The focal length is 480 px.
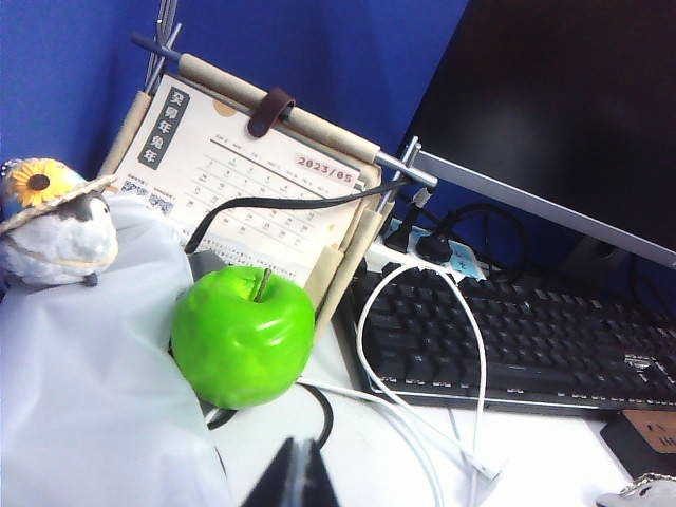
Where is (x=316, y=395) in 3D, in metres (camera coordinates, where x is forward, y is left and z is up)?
(0.331, 0.021, -0.097)

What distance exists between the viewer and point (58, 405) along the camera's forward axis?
0.205 m

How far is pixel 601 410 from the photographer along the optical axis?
0.424 meters

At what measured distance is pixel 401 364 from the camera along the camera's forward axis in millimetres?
348

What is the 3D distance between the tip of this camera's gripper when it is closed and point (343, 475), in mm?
216

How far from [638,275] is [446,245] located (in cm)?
29.6

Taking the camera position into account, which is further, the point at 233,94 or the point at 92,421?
the point at 233,94

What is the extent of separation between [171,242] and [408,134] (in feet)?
0.693

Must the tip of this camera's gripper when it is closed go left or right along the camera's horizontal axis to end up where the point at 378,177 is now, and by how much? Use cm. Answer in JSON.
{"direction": "right", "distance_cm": 3.3}

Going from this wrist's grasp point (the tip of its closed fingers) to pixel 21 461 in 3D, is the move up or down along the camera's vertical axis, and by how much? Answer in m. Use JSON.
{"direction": "down", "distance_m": 0.040}

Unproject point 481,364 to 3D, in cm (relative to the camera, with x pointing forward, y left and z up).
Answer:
(37.1, -10.3, -8.5)

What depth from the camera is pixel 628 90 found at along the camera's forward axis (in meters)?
0.385

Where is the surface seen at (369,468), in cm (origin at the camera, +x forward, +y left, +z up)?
(30.1, -1.4, -13.4)

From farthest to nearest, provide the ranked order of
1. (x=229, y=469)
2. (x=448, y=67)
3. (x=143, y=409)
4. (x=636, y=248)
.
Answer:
(x=636, y=248) > (x=448, y=67) > (x=229, y=469) > (x=143, y=409)

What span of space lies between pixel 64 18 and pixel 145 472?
248 mm

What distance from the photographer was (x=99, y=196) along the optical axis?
26.5cm

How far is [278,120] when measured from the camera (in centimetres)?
34.7

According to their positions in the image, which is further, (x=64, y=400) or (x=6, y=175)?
(x=6, y=175)

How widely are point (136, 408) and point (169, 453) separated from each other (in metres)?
0.027

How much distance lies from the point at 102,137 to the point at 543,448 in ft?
1.430

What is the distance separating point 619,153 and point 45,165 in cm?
42.4

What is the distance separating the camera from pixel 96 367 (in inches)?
9.06

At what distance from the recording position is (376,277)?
41.9 centimetres

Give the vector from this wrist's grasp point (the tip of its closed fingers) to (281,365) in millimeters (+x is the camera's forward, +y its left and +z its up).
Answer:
(167, 27, -23)

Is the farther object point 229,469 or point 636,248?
point 636,248

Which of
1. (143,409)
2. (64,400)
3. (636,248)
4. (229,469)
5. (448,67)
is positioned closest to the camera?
(64,400)

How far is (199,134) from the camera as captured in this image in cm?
34.8
